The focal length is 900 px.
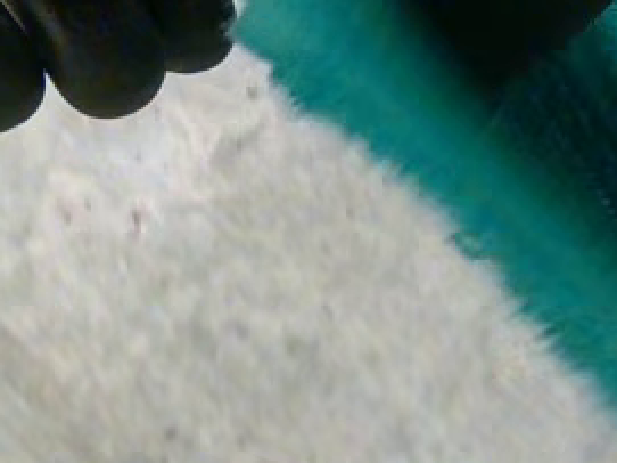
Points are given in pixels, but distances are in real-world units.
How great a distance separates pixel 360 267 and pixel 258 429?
0.165 m

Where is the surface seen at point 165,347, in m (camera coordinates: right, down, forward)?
(-0.115, 0.092, 0.717)

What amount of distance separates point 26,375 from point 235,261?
193 millimetres

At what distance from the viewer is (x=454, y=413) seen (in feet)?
2.536

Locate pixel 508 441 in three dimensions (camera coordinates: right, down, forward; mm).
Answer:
(162, 170, 780)

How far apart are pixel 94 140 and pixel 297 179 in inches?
7.16

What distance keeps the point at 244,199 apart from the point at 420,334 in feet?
0.612

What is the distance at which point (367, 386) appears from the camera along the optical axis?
29.81 inches

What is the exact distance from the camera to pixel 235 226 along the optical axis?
0.768 meters

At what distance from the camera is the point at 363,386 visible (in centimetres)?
75.6

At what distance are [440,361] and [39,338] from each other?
0.332 m

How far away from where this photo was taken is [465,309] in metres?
0.808

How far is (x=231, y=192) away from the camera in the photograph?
2.551 ft

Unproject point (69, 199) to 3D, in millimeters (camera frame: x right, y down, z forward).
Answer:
(-200, -26, 734)

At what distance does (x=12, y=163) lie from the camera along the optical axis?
73.0 centimetres

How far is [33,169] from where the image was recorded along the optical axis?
73.4 centimetres

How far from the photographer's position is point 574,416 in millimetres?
806
